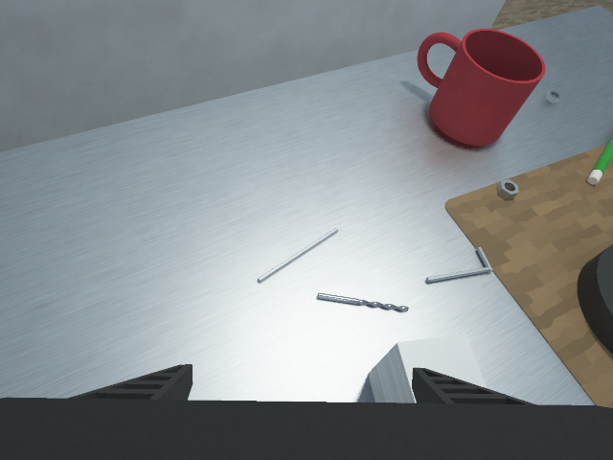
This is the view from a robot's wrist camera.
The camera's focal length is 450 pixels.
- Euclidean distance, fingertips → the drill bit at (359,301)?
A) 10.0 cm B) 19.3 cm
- B) 19.3 cm
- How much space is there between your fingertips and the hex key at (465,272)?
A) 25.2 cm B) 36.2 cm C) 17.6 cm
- A) 25.2 cm
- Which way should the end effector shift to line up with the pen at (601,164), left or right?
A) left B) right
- B) right
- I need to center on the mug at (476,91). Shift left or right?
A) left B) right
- B) right
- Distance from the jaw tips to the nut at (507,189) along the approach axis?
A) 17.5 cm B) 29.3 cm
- B) 29.3 cm
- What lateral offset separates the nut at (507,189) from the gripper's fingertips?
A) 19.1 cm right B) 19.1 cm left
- A) 19.1 cm right
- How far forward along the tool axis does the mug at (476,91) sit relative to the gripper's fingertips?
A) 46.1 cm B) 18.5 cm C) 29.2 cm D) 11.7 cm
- C) 29.2 cm
